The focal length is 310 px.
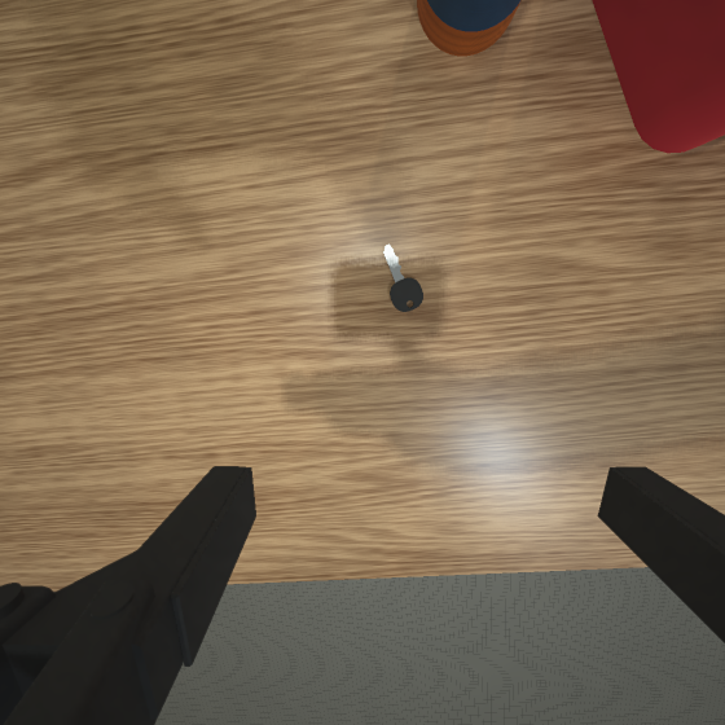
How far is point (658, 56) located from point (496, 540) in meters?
0.269

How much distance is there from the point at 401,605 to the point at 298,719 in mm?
719

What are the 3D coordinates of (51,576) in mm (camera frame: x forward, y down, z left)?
(239, 165, 240)

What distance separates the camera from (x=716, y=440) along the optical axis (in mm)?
192

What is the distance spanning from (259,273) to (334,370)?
0.236 feet

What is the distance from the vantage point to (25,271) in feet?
0.611

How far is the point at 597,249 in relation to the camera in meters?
0.170

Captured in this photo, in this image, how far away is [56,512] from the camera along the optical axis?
0.225 meters

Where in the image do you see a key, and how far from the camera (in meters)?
[401,285], 0.176 meters

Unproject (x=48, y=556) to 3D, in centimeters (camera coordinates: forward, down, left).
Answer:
(23.5, 14.6, 23.7)

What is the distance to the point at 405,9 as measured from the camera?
0.149 metres

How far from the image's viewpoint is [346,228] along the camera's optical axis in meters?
0.173

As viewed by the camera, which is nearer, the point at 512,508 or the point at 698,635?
the point at 512,508

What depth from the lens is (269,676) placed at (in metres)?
1.207

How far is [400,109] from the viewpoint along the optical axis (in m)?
0.159

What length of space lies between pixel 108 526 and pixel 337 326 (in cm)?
22.4

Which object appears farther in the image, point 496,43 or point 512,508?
point 512,508

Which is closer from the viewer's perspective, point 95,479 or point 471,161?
point 471,161
